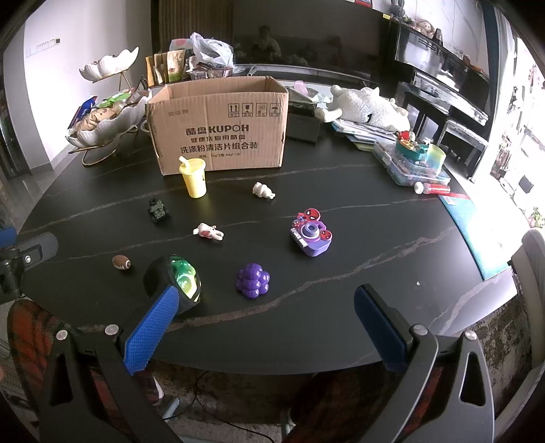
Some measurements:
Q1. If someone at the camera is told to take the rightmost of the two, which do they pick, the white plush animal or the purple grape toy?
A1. the white plush animal

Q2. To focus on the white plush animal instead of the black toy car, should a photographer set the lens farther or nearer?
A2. farther

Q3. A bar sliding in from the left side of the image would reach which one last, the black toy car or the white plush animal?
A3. the white plush animal

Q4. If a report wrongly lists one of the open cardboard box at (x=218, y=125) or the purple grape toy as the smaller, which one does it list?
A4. the open cardboard box

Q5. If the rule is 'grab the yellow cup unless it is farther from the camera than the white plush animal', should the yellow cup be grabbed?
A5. yes

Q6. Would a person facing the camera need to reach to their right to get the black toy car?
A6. yes

